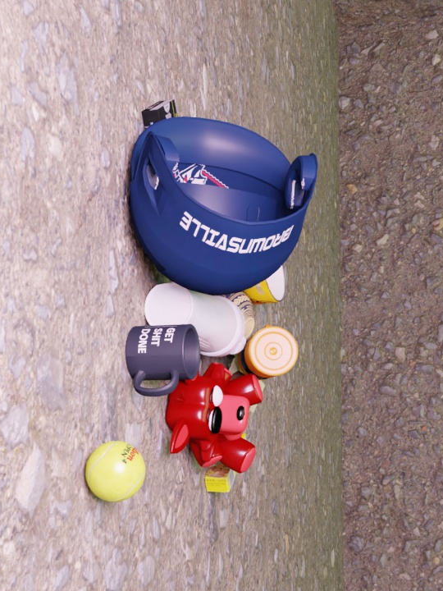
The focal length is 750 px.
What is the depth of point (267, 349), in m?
1.212
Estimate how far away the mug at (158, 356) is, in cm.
95.9
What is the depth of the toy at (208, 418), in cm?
111.9
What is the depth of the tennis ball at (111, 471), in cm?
82.4
